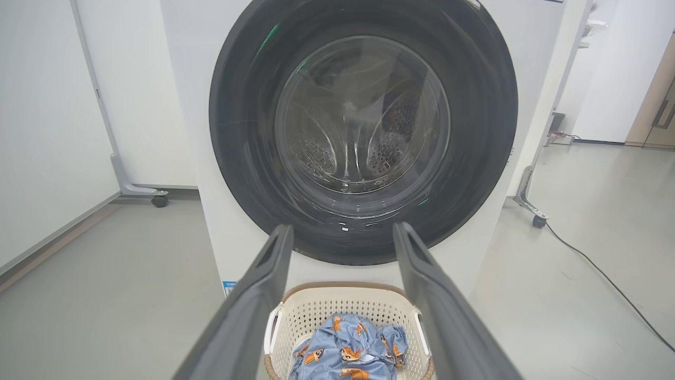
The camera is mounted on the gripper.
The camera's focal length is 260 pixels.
Report the depth value at the spot at (x=529, y=264).
A. 90.0 cm
B. 18.0 cm
C. 30.8 cm
D. 52.6 cm
A.
Need depth of the spot at (x=192, y=277) from the camera.
A. 158.2 cm
B. 77.4 cm
B.
Who's farther from the camera here, the spot at (x=116, y=134) or the spot at (x=311, y=114)?
A. the spot at (x=311, y=114)
B. the spot at (x=116, y=134)
B.
